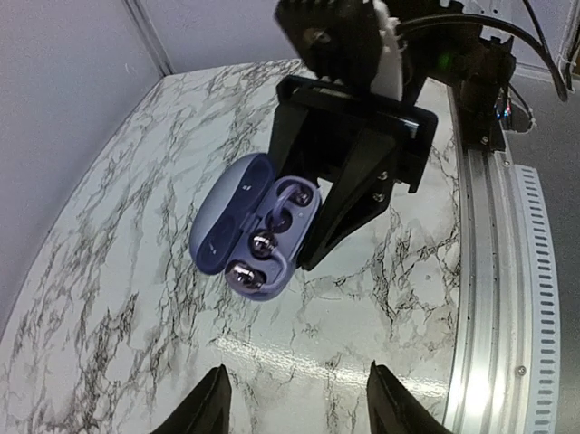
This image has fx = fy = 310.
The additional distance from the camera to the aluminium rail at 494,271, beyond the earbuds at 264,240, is 15.0 centimetres.
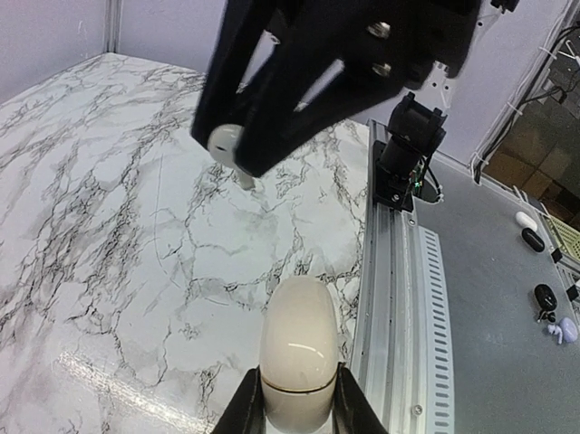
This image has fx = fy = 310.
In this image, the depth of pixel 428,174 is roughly 57.2 centimetres.
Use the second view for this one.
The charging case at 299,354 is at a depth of 7.7 centimetres.
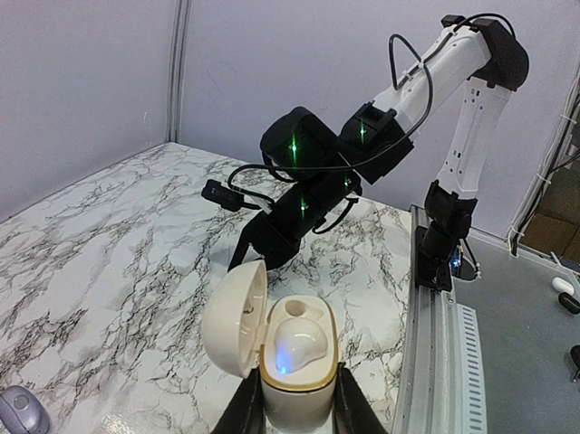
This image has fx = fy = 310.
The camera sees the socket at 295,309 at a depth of 9.5 centimetres.
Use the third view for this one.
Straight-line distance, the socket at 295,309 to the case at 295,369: 2.4 centimetres.
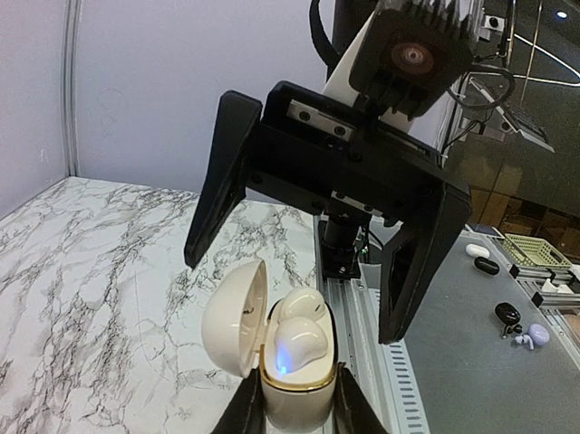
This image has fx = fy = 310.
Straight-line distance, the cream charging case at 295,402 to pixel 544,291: 77.6 centimetres.
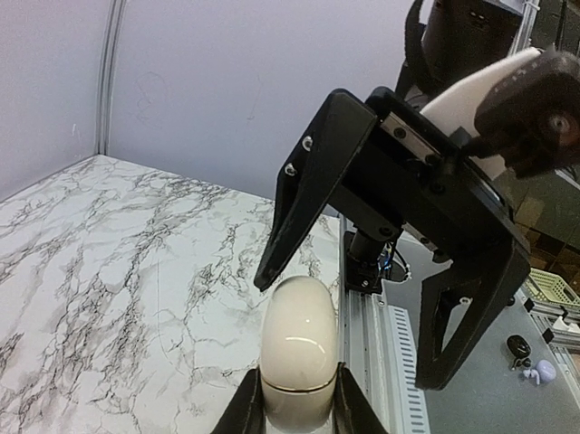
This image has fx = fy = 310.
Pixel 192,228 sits 55.2 centimetres from the camera.
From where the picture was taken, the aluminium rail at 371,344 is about 41.0 centimetres away.
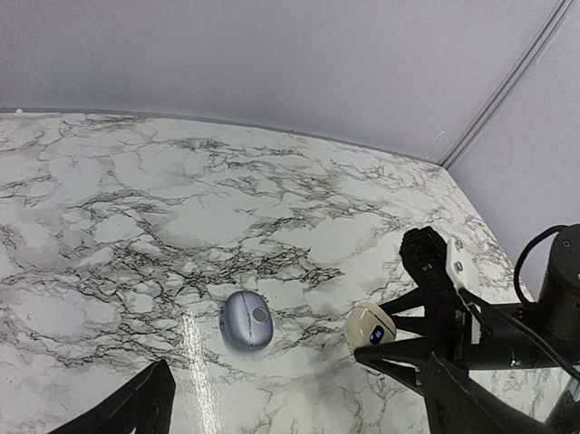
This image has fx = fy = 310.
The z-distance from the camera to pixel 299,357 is 30.1 centimetres.
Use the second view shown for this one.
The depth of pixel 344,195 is 43.4 centimetres.
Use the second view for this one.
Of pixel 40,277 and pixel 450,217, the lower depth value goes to pixel 40,277.
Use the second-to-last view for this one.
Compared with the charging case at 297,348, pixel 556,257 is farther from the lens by 241.2 centimetres.
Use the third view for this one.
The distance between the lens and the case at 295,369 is 7.4 centimetres.
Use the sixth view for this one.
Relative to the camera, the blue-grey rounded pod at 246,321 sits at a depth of 27.8 centimetres.
